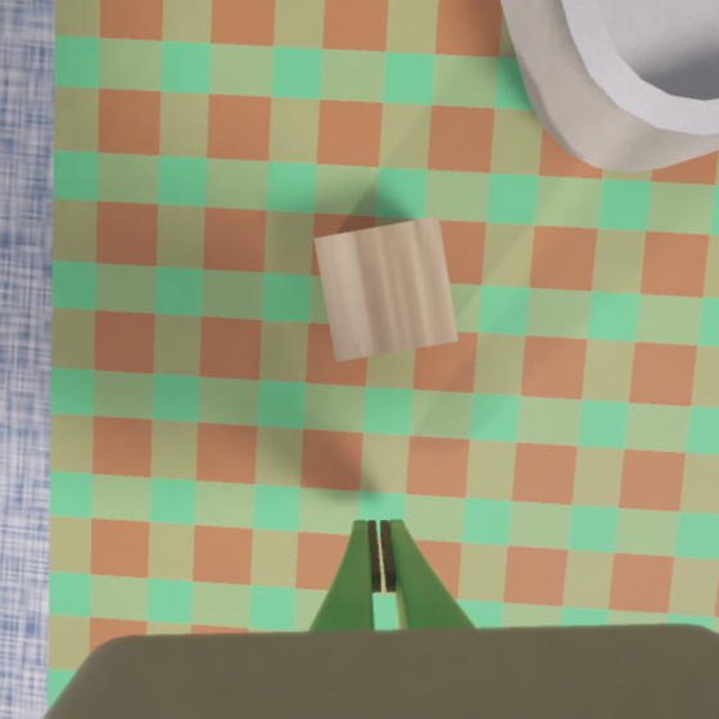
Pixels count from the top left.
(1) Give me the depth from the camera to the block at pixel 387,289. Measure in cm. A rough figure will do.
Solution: Maybe 13 centimeters.
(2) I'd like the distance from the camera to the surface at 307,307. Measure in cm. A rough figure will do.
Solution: It's 16 centimeters away.
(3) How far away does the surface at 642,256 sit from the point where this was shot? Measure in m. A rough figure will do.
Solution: About 0.15 meters.
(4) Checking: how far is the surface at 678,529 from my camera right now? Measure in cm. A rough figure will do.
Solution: Maybe 16 centimeters.
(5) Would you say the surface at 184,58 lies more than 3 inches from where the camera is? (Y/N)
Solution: Y.
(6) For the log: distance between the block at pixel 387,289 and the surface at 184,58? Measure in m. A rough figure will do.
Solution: My estimate is 0.08 meters.
